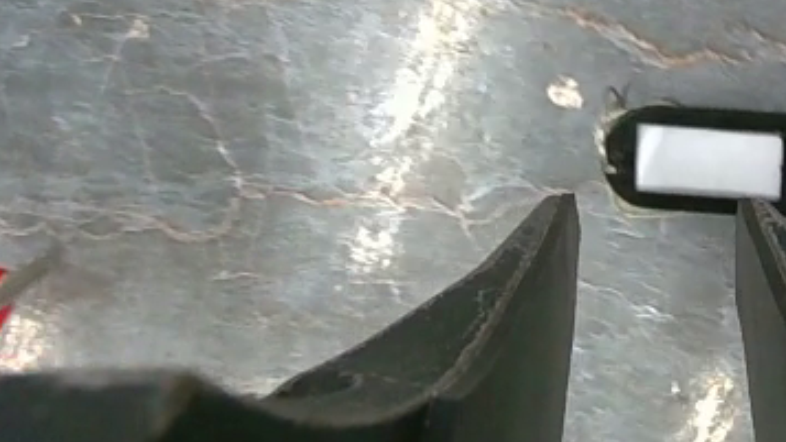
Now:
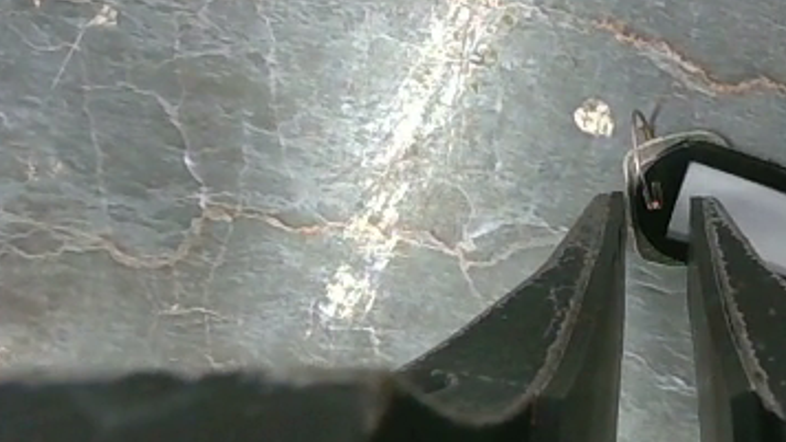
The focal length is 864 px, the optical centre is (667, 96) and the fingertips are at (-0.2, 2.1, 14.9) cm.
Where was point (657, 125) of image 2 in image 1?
[628, 99]
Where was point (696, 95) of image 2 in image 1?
[651, 69]
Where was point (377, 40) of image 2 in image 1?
[374, 37]
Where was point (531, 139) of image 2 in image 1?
[513, 114]
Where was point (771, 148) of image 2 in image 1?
[719, 111]
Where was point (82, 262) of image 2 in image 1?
[141, 240]
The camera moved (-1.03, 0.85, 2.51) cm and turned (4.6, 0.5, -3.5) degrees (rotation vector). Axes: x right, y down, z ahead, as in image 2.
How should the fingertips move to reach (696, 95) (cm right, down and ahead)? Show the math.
Match in image 1: (651, 69)
Lens distortion: small
Without the rotation = (651, 69) rotated by (-4.6, -0.5, 3.5) degrees = (643, 137)
Disparity in x = 643 - 696 = -53 px
Pixels from centre = 643 - 667 = -24 px
Depth = (focal length * move right - pixels from centre * move ahead) / disparity = (864 * (-1.03) - (-24) * 2.51) / (-53) = (-889.92 - (-60.24)) / (-53) = -829.68 / (-53) = 15.7 cm
Right of the camera = (x - centre x) * depth / focal length = (696 - 667) * 15.7 / 864 = 0.5 cm
Down from the camera = (y - centre y) * depth / focal length = (95 - 96) * 15.7 / 864 = 0.0 cm
From the fingertips = (right, down, depth) - fingertips = (0.5, 0.0, 15.7) - (-0.2, 2.1, 14.9) = (0.7, -2.1, 0.8) cm
If I closed now, would that point be between the fingertips? no
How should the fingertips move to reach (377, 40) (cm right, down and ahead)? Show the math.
Match in image 1: (374, 37)
Lens distortion: small
Without the rotation = (374, 37) rotated by (-4.6, -0.5, 3.5) degrees = (369, 88)
Disparity in y = 88 - 40 = 48 px
Pixels from centre = 88 - 96 = -8 px
Depth = (focal length * move down - pixels from centre * move ahead) / disparity = (864 * 0.85 - (-8) * 2.51) / 48 = (734.4 - (-20.08)) / 48 = 754.48 / 48 = 15.7 cm
Right of the camera = (x - centre x) * depth / focal length = (377 - 667) * 15.7 / 864 = -5.3 cm
Down from the camera = (y - centre y) * depth / focal length = (40 - 96) * 15.7 / 864 = -1.0 cm
From the fingertips = (right, down, depth) - fingertips = (-5.3, -1.0, 15.7) - (-0.2, 2.1, 14.9) = (-5.1, -3.1, 0.8) cm
If I closed now, would that point be between the fingertips? no
